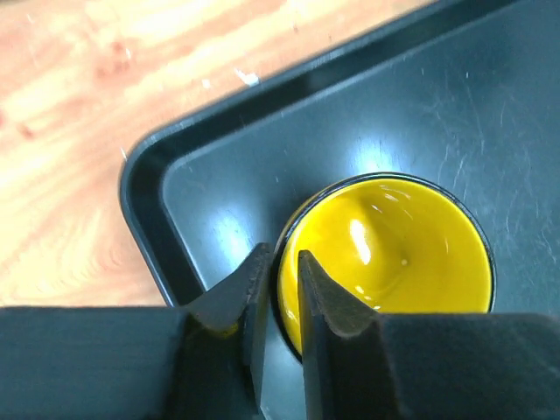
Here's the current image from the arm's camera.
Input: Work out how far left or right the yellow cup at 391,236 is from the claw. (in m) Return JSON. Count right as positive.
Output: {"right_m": 0.057}
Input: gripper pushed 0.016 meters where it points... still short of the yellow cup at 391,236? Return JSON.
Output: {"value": true}
